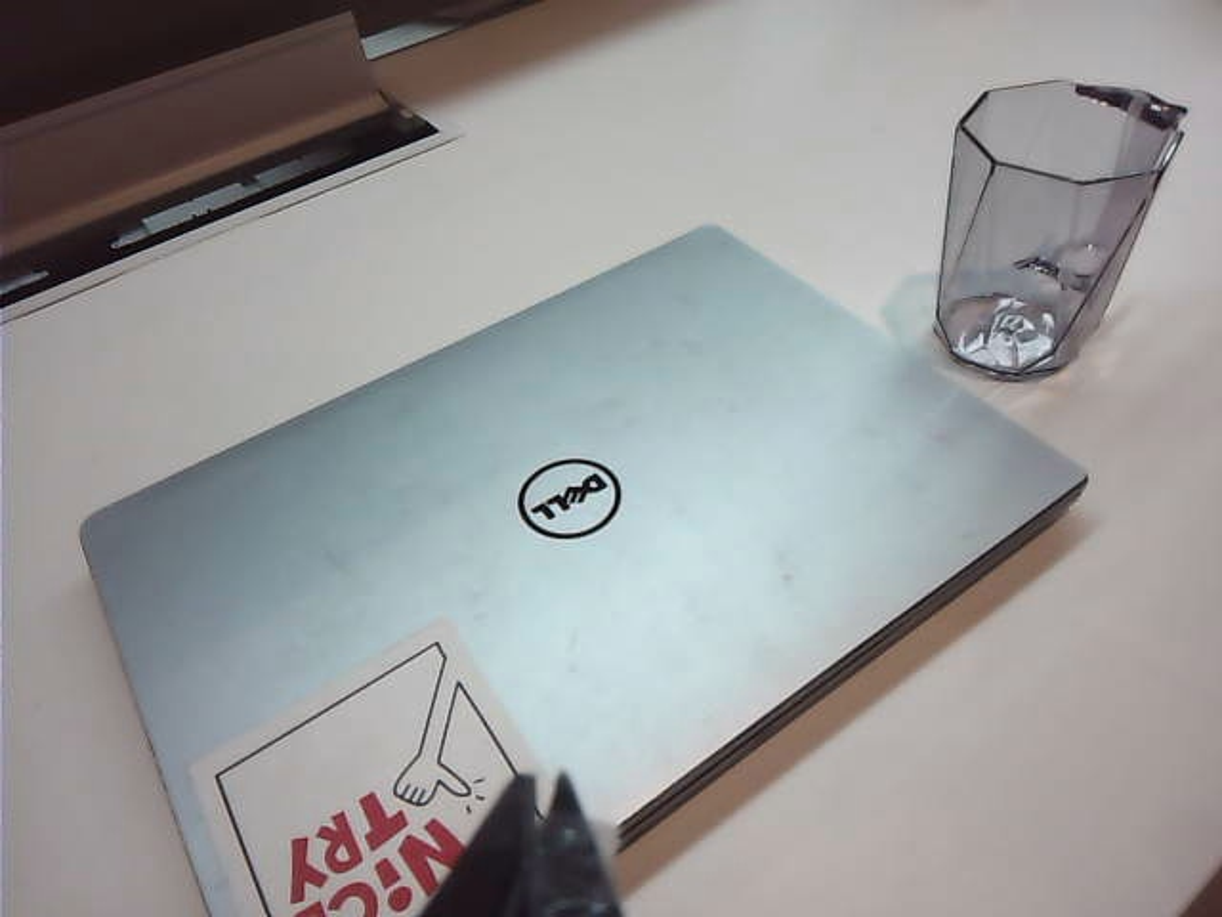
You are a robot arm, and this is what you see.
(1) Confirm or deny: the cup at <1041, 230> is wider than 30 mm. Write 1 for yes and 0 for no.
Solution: 1
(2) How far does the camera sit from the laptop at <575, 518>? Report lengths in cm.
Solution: The camera is 32.8 cm from the laptop at <575, 518>.
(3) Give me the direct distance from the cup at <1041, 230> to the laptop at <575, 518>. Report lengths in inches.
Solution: 8.2 in
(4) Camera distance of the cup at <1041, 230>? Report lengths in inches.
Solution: Its depth is about 13.0 in.
